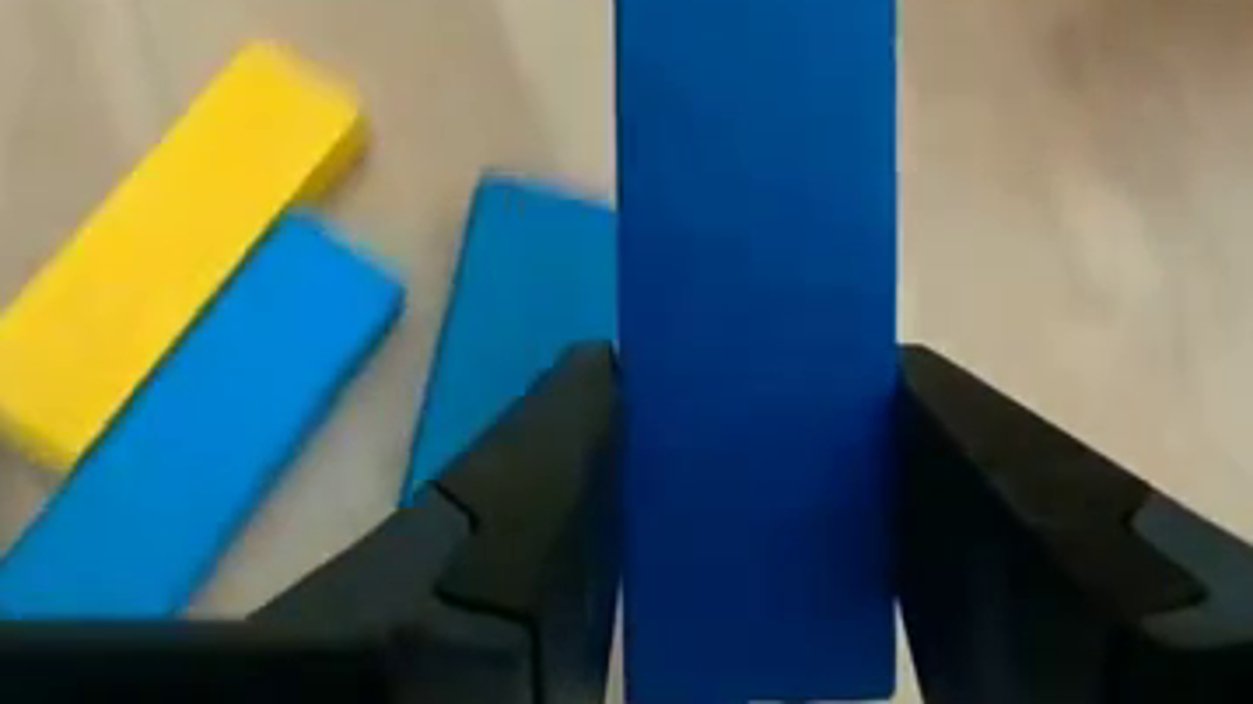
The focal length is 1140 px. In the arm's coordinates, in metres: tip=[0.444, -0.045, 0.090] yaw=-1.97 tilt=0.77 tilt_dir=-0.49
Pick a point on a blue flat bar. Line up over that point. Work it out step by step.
Blue flat bar: at (754, 190)
Spot straight below the gripper: (755, 383)
Offset right in the picture: about -0.002 m
Offset up in the picture: about 0.013 m
Picture right, in the arm's axes = (cos(yaw), sin(yaw)) = (cos(-1.97), sin(-1.97)) = (-0.389, -0.921)
Picture up, in the arm's axes = (-sin(yaw), cos(yaw)) = (0.921, -0.389)
Move = offset right * picture right + offset up * picture up = -0.002 * (-0.389, -0.921) + 0.013 * (0.921, -0.389) = (0.013, -0.003) m
Target = tip + move = (0.444, -0.045) + (0.013, -0.003) = (0.457, -0.048) m
Distance to move = sqrt(0.013^2 + (-0.003)^2) = 0.013 m
Lined up already (within 0.02 m)? 0.013 < 0.02, so yes
